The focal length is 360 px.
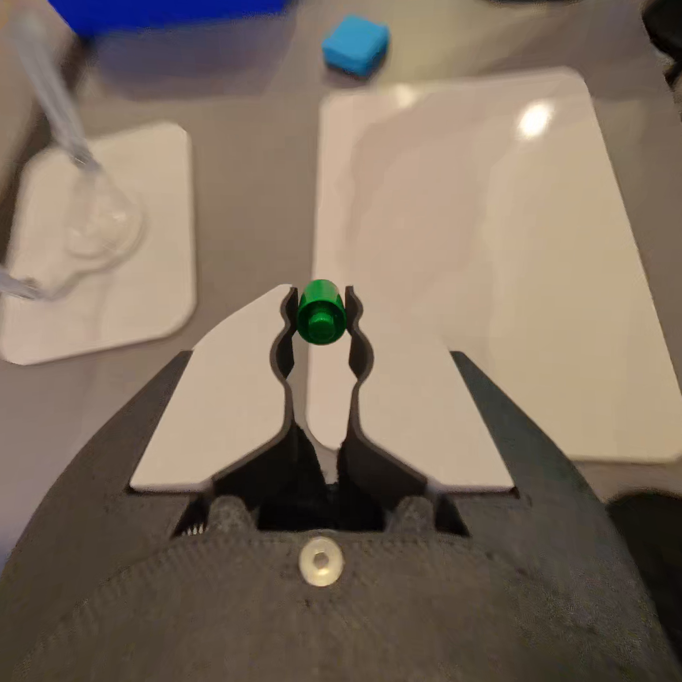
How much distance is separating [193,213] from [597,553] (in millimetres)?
333

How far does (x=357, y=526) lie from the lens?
226mm

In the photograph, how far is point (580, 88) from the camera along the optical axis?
0.299 m

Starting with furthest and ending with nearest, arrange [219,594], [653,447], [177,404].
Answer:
[653,447] > [177,404] > [219,594]

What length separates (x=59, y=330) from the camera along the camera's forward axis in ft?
0.916

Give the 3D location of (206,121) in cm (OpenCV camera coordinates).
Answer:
(-13.7, -22.2, 33.4)

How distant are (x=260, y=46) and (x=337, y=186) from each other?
0.213 meters

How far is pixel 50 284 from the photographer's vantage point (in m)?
0.286

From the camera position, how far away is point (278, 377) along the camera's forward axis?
8.5 cm

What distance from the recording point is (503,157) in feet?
0.946

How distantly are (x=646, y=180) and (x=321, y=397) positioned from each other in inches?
11.37

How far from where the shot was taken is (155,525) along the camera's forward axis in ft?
0.188

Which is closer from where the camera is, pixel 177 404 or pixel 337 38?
pixel 177 404

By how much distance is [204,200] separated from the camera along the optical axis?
1.008ft

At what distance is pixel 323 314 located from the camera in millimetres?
120

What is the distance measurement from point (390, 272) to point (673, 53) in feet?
1.066

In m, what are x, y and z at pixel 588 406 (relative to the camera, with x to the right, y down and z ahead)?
(0.151, 0.039, 0.233)

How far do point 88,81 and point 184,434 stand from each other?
0.508 metres

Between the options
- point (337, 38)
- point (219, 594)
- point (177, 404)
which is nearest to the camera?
point (219, 594)

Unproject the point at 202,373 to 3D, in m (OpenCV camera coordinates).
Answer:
(-0.034, 0.007, 0.084)

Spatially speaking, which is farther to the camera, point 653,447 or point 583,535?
point 653,447

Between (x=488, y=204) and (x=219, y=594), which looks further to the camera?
(x=488, y=204)

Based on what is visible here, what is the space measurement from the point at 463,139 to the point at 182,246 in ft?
0.840
